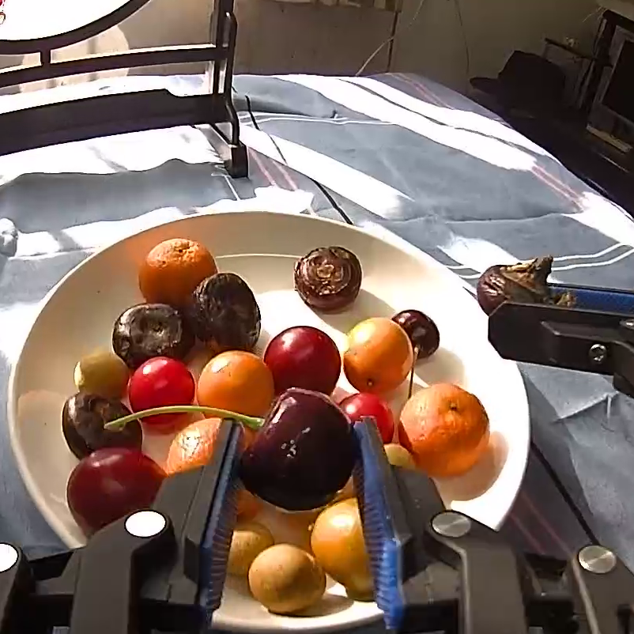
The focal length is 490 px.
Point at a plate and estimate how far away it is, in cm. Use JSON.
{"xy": [48, 309], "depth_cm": 23.3}
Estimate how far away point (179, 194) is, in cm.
40.4
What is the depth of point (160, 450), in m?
0.210
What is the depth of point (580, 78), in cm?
126.2
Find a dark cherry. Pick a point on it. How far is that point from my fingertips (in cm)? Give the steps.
Where the fingertips would meet: pixel (295, 440), depth ≈ 13.1 cm
Dark cherry: pixel (296, 450), depth ≈ 10.7 cm
Ahead = object depth - fingertip depth = 10.7 - 13.1 = -2.4 cm
Right of the fingertips ≈ 0.0 cm
Down from the fingertips ≈ -0.4 cm
Straight-line distance = √(ahead² + right² + down²) = √((-2.4)² + 0.0² + (-0.4)²) = 2.4 cm
